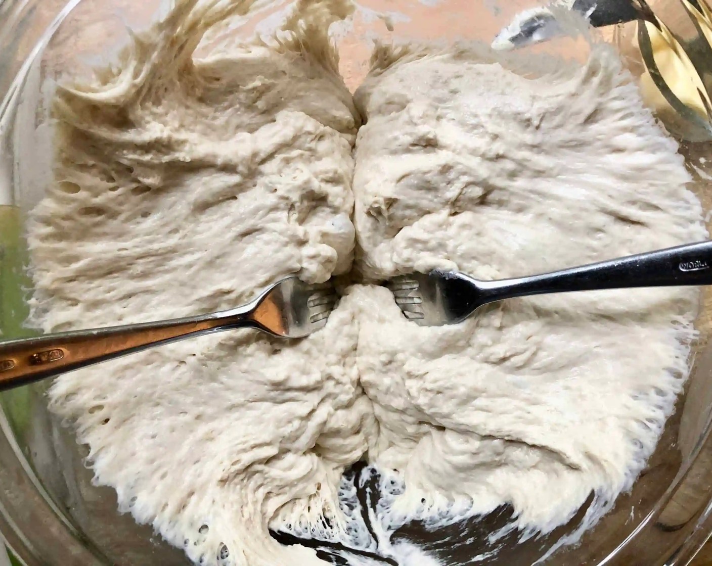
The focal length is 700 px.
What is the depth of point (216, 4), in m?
0.302
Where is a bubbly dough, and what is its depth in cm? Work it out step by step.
Pixel: (514, 222)
Opposite edges: (485, 55), (539, 528)
Size in the image = √((539 - 485)² + (528 - 55)²) = 476 px
True size ≈ 21.0 cm
Distance from the camera = focal length × true size / size in the image = 700 × 21.0 / 476 = 30.9 cm
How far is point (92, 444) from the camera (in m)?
0.291
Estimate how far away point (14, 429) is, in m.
0.273
